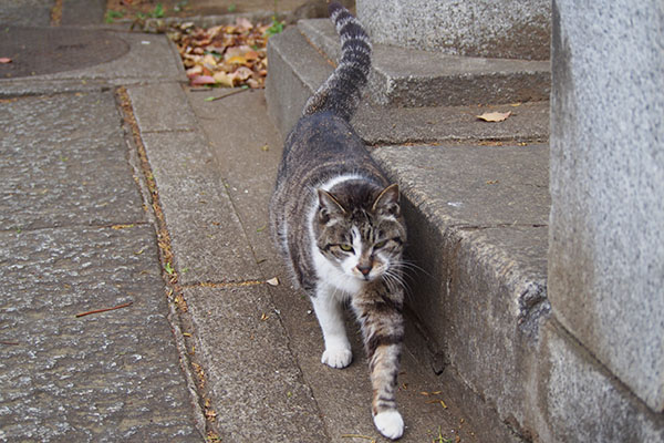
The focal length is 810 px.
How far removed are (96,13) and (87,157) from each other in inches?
136

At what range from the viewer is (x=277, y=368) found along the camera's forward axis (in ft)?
9.43

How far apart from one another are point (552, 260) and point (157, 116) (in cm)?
366

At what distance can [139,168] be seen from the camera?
4.51m

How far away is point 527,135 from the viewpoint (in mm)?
3627

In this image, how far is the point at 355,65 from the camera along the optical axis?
3.82m

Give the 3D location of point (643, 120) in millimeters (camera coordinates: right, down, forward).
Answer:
(598, -195, 1550)

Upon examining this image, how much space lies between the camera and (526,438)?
2.27 meters

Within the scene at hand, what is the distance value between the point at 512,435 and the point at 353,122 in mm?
1936

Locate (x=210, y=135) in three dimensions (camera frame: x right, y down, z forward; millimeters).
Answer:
(-762, -539, 5070)

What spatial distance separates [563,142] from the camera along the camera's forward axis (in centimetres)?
189

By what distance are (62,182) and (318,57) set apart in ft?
5.74

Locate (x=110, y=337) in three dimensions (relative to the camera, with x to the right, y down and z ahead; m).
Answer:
(-0.82, 0.43, 2.99)

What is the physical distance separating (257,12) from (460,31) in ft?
11.4

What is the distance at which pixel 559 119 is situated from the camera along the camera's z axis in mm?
1904

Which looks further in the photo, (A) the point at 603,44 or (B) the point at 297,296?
(B) the point at 297,296

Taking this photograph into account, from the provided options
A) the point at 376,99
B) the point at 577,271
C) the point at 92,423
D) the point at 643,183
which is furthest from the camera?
the point at 376,99

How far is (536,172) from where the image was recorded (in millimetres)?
3105

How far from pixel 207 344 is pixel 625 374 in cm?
165

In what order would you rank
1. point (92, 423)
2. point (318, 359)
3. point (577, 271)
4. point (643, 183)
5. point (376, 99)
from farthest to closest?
point (376, 99)
point (318, 359)
point (92, 423)
point (577, 271)
point (643, 183)

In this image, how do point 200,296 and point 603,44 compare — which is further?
point 200,296

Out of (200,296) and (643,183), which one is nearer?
(643,183)

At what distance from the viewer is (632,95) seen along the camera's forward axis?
158 cm
